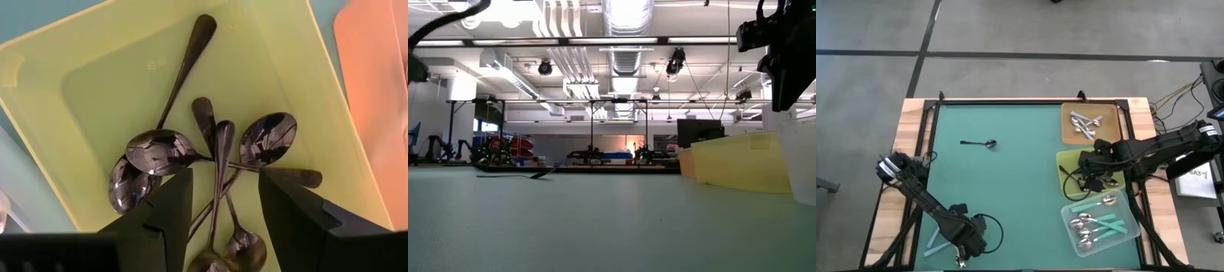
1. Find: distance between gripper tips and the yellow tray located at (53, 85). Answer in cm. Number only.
16.0
